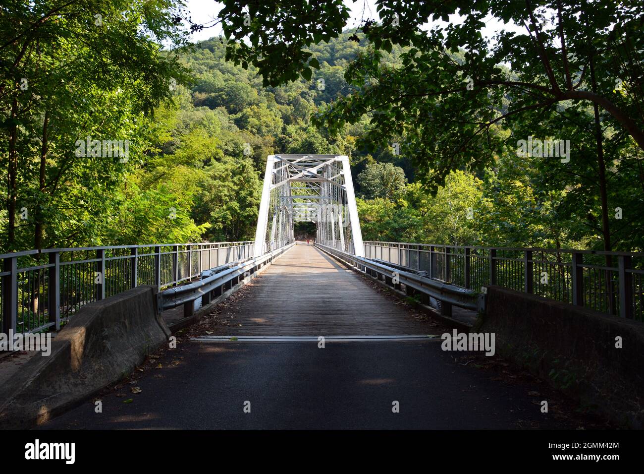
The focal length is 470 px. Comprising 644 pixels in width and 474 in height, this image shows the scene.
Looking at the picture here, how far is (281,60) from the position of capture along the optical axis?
6289 mm

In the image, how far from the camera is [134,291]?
19.4 ft

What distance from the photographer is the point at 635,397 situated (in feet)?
10.8

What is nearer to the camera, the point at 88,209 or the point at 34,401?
the point at 34,401

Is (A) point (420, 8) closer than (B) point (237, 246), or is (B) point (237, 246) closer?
(A) point (420, 8)

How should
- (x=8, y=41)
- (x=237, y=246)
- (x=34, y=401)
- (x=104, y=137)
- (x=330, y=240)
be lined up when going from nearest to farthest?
(x=34, y=401) → (x=8, y=41) → (x=104, y=137) → (x=237, y=246) → (x=330, y=240)

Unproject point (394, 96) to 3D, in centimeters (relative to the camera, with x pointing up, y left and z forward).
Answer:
(237, -122, 790)

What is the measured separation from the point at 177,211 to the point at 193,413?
688 inches

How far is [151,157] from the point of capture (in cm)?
2619

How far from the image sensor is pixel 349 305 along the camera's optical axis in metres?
11.1

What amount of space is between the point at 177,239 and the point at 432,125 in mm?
14319

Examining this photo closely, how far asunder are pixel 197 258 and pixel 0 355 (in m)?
8.95

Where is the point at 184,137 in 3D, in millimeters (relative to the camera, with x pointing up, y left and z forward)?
(6002, 8338, 28297)

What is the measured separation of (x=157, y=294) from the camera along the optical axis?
6.52 m

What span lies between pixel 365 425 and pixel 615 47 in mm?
7013

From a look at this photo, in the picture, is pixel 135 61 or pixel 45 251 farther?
pixel 135 61

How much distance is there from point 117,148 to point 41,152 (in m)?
1.80

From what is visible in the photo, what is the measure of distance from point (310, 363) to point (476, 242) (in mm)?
25670

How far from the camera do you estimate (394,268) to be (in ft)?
43.3

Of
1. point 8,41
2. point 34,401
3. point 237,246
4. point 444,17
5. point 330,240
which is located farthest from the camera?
point 330,240

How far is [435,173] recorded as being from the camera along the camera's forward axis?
9.02 meters

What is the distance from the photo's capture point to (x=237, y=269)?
44.2 feet

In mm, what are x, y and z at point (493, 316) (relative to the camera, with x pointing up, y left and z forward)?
(-1036, -2243, 6137)
